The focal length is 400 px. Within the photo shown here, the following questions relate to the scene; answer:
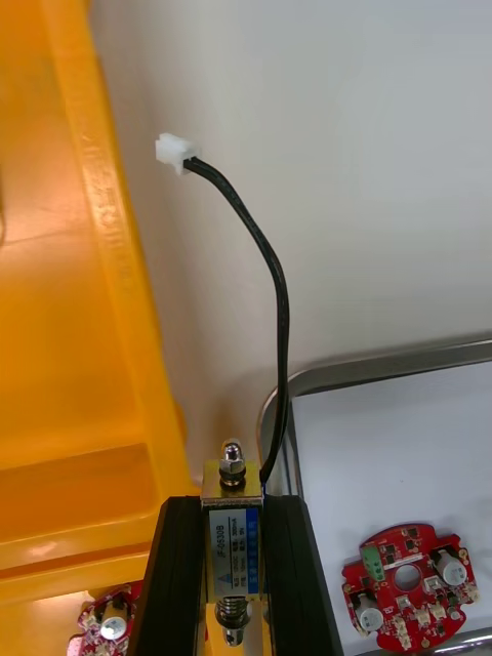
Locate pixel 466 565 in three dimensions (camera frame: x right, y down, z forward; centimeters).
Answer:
(16.1, 17.2, 27.7)

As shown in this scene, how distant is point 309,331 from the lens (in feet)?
0.821

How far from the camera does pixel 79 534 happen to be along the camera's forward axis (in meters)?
0.192

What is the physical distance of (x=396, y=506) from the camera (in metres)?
0.275

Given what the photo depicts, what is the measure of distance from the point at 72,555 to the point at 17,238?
0.170 meters

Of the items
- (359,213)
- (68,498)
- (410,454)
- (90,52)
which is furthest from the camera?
(410,454)

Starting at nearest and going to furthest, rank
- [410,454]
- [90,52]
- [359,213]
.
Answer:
[90,52] → [359,213] → [410,454]

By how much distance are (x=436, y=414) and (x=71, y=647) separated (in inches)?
11.18

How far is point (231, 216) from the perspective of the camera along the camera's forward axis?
23.5cm

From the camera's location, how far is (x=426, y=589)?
278 mm

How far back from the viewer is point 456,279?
0.251m

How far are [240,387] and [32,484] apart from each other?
0.134m

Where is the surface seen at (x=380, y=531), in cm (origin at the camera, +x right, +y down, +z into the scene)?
(10.0, 14.8, 27.7)

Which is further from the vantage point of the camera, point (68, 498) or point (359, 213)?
point (359, 213)

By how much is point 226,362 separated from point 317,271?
0.259 feet

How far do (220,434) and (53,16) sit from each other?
0.225 metres

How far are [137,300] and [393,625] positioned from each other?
0.289m

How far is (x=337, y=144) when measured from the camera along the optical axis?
0.760ft

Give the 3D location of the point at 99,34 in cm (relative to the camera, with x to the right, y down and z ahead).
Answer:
(-7.3, -15.2, 21.4)

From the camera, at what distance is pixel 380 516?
10.82 inches

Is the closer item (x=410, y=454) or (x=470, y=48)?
(x=470, y=48)

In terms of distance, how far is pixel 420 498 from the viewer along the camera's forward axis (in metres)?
0.275

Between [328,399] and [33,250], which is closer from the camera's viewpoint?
[33,250]
